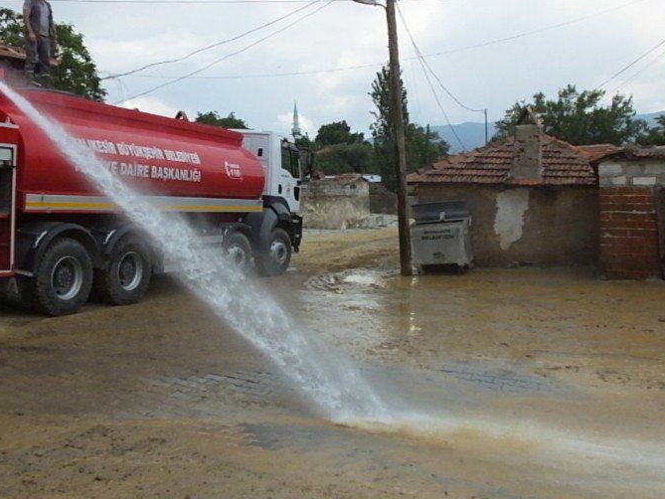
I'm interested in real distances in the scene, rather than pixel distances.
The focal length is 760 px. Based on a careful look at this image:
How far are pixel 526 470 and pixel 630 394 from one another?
2.68m

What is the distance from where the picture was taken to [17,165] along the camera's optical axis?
9.33 m

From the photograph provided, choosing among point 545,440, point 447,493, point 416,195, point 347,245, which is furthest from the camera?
point 347,245

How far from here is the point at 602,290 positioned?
1385 cm

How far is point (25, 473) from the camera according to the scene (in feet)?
13.9

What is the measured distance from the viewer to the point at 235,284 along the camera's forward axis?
1398 centimetres

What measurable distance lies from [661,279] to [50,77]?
1198 centimetres

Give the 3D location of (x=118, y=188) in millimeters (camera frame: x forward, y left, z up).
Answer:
(11009, 3146, 900)

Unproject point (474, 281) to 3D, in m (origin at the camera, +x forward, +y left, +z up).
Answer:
(15.40, -2.86, -0.65)

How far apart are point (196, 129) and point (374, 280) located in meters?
4.89

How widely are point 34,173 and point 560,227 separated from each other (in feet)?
37.9

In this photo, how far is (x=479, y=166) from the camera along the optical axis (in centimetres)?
1802

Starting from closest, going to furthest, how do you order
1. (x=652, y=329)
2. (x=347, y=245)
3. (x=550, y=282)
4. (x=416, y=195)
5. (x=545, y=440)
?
1. (x=545, y=440)
2. (x=652, y=329)
3. (x=550, y=282)
4. (x=416, y=195)
5. (x=347, y=245)

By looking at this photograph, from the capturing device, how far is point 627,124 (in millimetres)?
50721

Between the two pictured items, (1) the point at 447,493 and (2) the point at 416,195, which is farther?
(2) the point at 416,195

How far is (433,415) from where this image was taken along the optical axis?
6030mm

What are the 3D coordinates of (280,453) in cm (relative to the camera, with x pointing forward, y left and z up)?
(481, 33, -131)

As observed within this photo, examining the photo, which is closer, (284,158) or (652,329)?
(652,329)

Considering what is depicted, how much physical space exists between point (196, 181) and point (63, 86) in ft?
53.5

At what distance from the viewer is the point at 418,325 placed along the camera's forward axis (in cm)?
1031

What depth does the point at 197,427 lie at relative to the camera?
5.37 m

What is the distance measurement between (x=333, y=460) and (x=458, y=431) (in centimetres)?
123

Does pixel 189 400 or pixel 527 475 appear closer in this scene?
pixel 527 475
